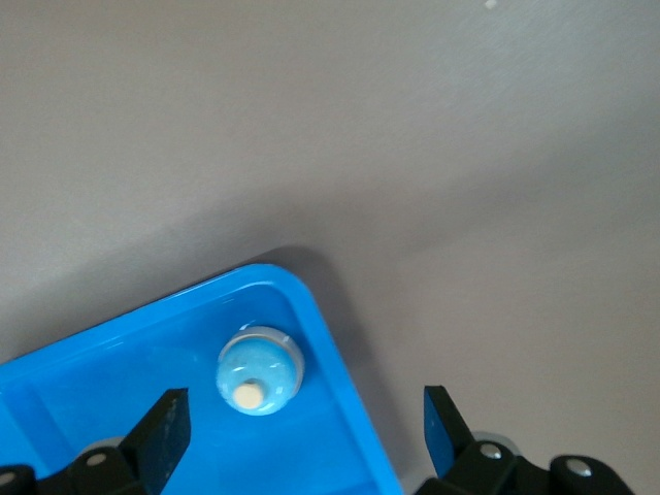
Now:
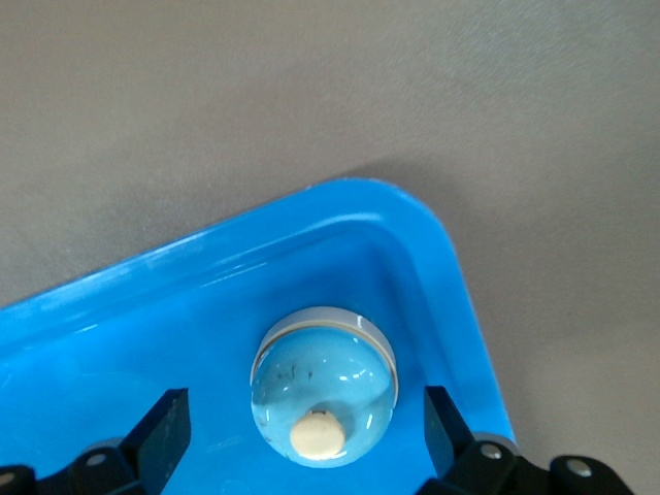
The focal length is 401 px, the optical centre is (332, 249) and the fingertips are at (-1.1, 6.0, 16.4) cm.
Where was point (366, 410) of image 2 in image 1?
[276, 384]
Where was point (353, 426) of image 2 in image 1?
[267, 391]
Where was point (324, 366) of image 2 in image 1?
[253, 359]
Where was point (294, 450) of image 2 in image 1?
[236, 402]
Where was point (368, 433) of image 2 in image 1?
[278, 396]
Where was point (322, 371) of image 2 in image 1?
[252, 362]
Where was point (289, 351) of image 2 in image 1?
[236, 351]
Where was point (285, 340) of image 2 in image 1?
[237, 344]
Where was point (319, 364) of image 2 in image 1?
[250, 358]
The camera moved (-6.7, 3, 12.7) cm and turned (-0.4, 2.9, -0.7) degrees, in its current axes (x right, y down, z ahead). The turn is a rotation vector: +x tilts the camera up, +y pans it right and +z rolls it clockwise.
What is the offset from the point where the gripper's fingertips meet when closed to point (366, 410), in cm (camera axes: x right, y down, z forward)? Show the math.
Same point in image 1: (276, 384)
Lens distortion: small
With the camera's turn undone = (276, 384) rotated by (0.4, -2.9, 0.7) degrees = (254, 381)
Shift in x = 254 - 366 = -112 px
Pixels from centre = 254 - 332 = -78 px
Depth = (focal length × move right - pixels from centre × move ahead) / shift = (401 × (-6.7) - (-78) × 12.7) / (-112) = (-2686.7 - (-990.6)) / (-112) = -1696.1 / (-112) = 15.1 cm
Right of the camera = (x - centre x) × depth / focal length = (366 - 332) × 15.1 / 401 = 1.3 cm
Down from the camera = (y - centre y) × depth / focal length = (410 - 249) × 15.1 / 401 = 6.1 cm
Offset = (right, down, depth) - fingertips = (1.3, 6.1, 15.1) - (-1.1, 6.0, 16.4) = (2.4, 0.1, -1.3) cm
Is that point where the fingertips would close? maybe
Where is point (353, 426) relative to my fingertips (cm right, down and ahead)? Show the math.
Same point in image 1: (267, 391)
Lens distortion: small
With the camera's turn undone = (267, 391) rotated by (0.4, -2.9, 0.7) degrees = (244, 388)
Shift in x = 244 - 353 = -109 px
Pixels from centre = 244 - 332 = -88 px
Depth = (focal length × move right - pixels from centre × move ahead) / shift = (401 × (-6.7) - (-88) × 12.7) / (-109) = (-2686.7 - (-1117.6)) / (-109) = -1569.1 / (-109) = 14.4 cm
Right of the camera = (x - centre x) × depth / focal length = (353 - 332) × 14.4 / 401 = 0.8 cm
Down from the camera = (y - centre y) × depth / focal length = (426 - 249) × 14.4 / 401 = 6.4 cm
Offset = (right, down, depth) - fingertips = (0.8, 6.4, 14.4) - (-1.1, 6.0, 16.4) = (1.9, 0.4, -2.0) cm
Is that point where the fingertips would close? yes
